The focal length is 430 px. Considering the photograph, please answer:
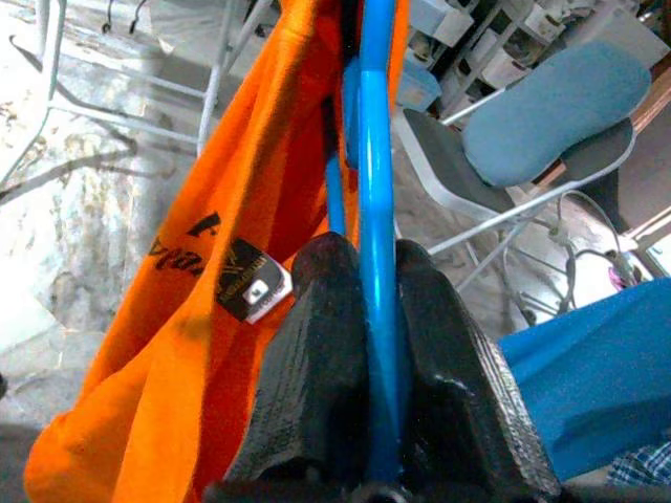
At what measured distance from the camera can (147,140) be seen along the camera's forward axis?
116.9 centimetres

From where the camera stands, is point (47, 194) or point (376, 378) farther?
point (47, 194)

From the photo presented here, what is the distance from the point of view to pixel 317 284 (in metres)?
0.071

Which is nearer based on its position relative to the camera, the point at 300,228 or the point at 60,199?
the point at 300,228

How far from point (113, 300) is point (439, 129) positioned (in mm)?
936

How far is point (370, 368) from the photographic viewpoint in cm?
6.6

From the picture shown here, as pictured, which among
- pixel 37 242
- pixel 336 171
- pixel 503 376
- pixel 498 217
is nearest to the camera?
pixel 503 376

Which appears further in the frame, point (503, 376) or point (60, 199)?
point (60, 199)

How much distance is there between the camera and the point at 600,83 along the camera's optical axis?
3.341ft

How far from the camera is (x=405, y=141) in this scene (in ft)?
3.635

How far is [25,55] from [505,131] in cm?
130.8

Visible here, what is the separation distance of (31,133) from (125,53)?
0.539m

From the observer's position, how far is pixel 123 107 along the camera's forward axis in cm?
120.5

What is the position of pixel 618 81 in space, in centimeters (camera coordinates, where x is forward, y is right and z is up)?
(99.9, 66.8, 39.4)

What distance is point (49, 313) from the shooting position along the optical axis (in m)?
0.794

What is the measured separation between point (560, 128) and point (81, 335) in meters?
1.150

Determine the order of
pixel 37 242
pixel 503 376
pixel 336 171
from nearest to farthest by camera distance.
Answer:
pixel 503 376
pixel 336 171
pixel 37 242

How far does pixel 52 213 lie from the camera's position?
0.915 m

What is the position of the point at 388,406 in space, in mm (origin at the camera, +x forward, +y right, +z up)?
(66, 8, -25)

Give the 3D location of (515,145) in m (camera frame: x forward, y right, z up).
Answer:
(1.083, 0.459, 0.262)

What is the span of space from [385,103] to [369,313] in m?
0.043

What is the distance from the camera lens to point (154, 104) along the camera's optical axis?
4.182 feet

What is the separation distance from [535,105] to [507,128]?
0.086 meters
